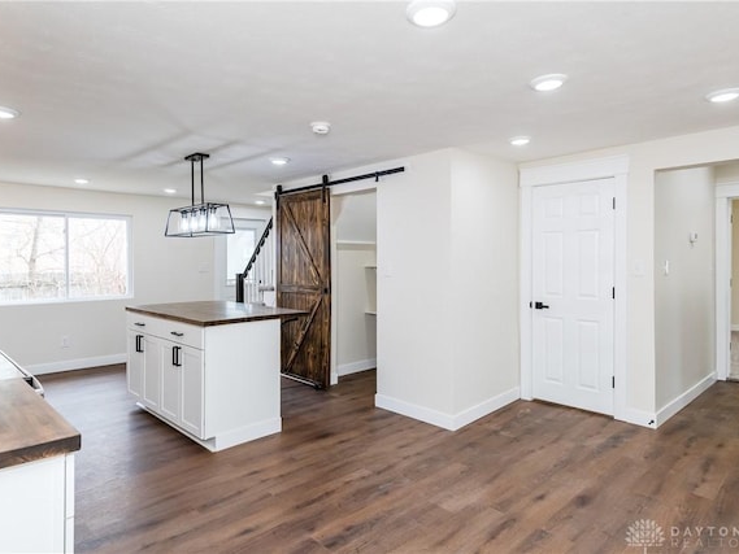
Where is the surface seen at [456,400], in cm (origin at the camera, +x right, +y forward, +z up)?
(69, 376, -98)

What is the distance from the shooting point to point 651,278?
3.68 meters

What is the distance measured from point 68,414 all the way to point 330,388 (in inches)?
92.8

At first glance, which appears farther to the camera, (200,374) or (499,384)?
(499,384)

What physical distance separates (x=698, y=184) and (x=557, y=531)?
3789 millimetres

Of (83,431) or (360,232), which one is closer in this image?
(83,431)

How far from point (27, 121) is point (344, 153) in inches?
85.5

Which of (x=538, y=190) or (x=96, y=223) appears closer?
(x=538, y=190)

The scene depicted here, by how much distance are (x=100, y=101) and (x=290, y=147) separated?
1.38 m

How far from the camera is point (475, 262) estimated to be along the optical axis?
3.99 m

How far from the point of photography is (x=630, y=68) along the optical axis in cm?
222

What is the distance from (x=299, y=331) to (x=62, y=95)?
3195 millimetres

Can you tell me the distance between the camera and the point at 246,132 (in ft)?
10.5

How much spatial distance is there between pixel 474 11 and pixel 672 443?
3.26m

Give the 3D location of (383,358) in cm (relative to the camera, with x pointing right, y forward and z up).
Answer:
(13, 425, -74)

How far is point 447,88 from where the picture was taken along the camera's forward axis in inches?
96.4

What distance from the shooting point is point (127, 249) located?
6.14m

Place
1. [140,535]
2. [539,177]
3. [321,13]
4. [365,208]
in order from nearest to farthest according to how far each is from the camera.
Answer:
1. [321,13]
2. [140,535]
3. [539,177]
4. [365,208]

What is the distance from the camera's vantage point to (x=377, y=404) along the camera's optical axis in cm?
427

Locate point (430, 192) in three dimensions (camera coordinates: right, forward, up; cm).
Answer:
(50, 387, 69)

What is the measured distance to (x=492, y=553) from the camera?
6.98 feet

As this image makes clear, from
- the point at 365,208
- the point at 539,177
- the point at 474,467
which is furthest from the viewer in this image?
the point at 365,208

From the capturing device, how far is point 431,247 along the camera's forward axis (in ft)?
12.7
